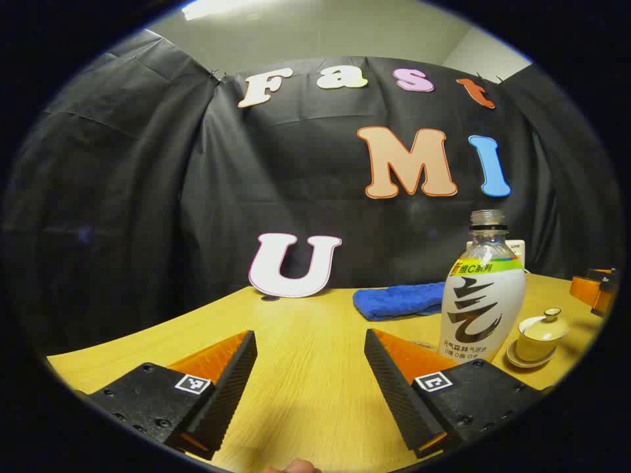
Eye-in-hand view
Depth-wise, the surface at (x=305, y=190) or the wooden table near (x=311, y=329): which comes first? The wooden table near (x=311, y=329).
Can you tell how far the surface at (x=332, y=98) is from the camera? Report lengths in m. 0.746 m.
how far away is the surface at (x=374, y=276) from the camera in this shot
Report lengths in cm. 70.4 cm.
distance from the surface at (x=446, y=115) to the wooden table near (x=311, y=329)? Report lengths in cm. 97.8 cm.
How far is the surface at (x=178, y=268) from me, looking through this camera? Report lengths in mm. 737 mm.
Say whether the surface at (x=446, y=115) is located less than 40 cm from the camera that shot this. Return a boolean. False
